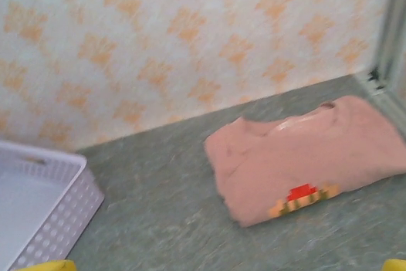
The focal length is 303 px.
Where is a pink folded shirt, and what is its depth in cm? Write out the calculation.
Position in the image: (309, 171)
Endpoints: (215, 181), (391, 123)
Size in the image = √((391 - 215)² + (181 - 123)²) = 185 px
Real size ≈ 26.3 cm
Depth = focal length · real size / size in the image = 303 · 26.3 / 185 = 43.1 cm
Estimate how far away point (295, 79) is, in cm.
57.8
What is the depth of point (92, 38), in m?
0.447
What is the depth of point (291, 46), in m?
0.528
